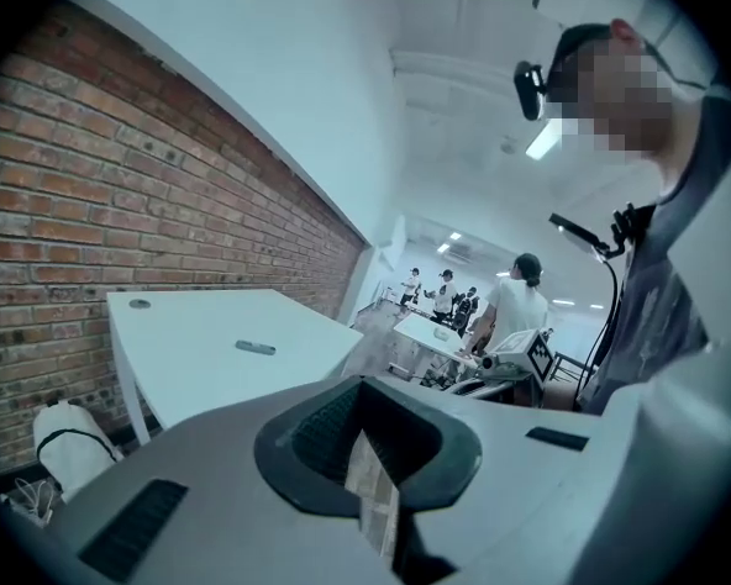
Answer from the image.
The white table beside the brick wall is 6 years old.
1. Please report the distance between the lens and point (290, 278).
1.32 meters
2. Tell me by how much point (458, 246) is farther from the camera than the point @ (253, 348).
4.41 meters
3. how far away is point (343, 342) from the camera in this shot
0.73 meters
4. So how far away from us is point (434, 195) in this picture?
2.50 meters
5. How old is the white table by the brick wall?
The white table by the brick wall is 6 years old.
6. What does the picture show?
A fisheye view over a gripper shows a room with a brick wall, white tables, and several people, one of them close by wearing a cap and a head-mounted device.
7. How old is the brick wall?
The photo can't show how old the brick wall is.
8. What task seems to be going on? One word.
Recording
